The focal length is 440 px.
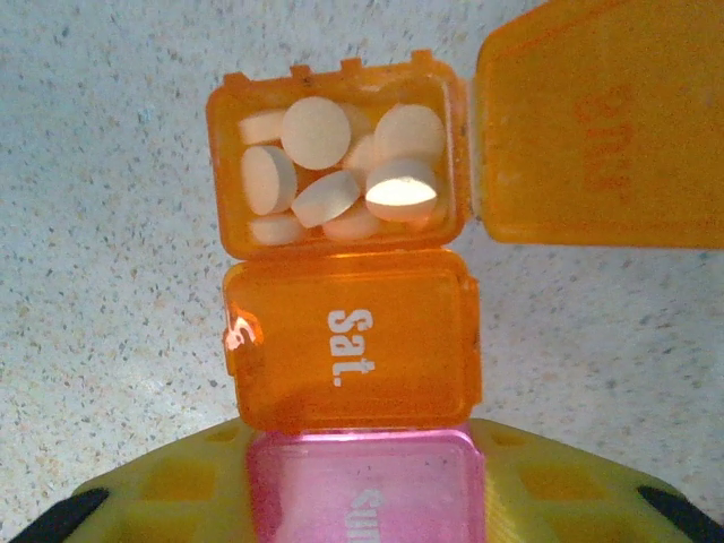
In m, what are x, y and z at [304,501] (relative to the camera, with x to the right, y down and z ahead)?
(-0.010, 0.038, 0.073)

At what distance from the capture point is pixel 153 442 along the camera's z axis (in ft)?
0.70

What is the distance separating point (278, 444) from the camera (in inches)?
2.93

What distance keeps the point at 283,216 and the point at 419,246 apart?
0.072 feet

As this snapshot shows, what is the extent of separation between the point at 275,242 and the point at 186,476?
4.0 cm

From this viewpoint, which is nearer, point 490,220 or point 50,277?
point 490,220

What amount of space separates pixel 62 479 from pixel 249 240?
0.741ft

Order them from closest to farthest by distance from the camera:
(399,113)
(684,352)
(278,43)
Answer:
(399,113) → (684,352) → (278,43)

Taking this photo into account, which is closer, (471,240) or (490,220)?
(490,220)

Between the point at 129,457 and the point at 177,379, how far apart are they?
0.152 feet

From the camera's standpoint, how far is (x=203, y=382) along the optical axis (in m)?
0.21

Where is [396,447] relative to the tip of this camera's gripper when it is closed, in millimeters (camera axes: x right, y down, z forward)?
(4, -7, -22)

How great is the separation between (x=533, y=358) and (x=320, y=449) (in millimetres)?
148

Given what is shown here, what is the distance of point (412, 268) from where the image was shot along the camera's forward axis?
0.07m

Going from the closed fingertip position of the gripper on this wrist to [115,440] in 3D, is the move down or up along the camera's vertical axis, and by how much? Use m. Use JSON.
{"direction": "down", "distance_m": 0.047}

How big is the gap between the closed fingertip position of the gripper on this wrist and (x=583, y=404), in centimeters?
13.9

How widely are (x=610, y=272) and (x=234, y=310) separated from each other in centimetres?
17.7

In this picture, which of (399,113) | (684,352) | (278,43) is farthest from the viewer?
(278,43)

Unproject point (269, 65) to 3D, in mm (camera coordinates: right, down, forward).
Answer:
(-46, -103, 214)

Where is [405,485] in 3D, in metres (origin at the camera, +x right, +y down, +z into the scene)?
(0.007, 0.034, 0.072)

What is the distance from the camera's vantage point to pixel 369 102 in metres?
0.07

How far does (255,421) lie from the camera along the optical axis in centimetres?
7.4

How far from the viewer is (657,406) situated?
189 millimetres

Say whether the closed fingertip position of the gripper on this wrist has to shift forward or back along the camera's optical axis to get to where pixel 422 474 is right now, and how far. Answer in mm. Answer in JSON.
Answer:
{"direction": "back", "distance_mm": 21}

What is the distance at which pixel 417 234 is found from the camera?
2.67 inches

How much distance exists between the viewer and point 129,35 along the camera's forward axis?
0.22 meters

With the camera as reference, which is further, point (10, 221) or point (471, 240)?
point (10, 221)
